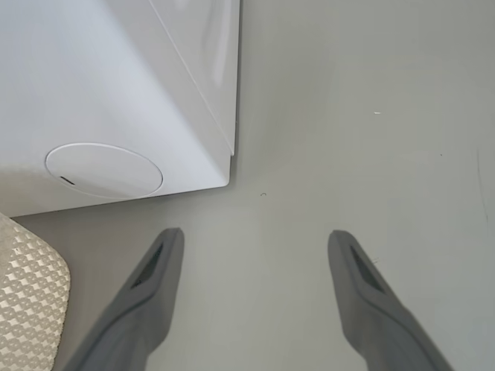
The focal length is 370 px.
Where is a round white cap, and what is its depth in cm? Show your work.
Position in the image: (103, 170)
Opposite edges: (45, 162), (162, 180)
Size in pixels = sqrt((162 - 45)^2 + (180 - 162)^2) = 118 px
Physical size: about 10.4 cm
Distance from the camera = focal length * physical size / size in pixels = 370 * 10.4 / 118 = 32.6 cm
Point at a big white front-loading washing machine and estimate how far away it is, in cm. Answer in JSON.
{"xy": [29, 60], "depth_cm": 22.0}
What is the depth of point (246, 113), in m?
0.423
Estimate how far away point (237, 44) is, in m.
0.449
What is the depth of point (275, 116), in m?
0.409
